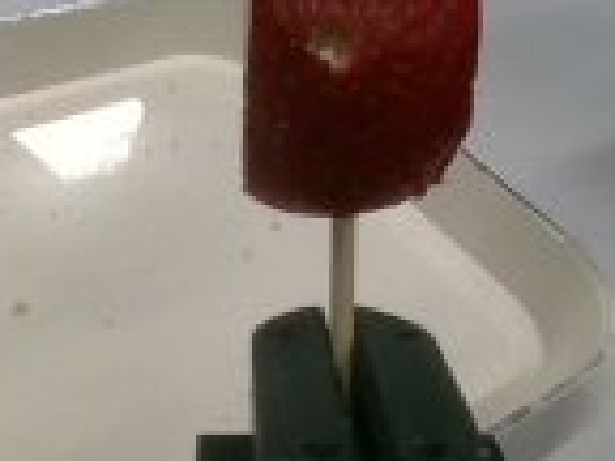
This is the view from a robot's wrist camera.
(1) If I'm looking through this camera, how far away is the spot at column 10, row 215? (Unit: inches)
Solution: About 7.9 inches.
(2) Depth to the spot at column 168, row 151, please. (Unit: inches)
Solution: About 9.1 inches.
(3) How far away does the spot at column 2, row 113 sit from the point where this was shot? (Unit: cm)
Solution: About 22.7 centimetres.
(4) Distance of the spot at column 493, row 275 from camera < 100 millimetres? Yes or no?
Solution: No.
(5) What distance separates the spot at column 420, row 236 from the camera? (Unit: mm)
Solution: About 230 millimetres.
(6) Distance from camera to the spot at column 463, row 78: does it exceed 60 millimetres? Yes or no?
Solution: Yes.
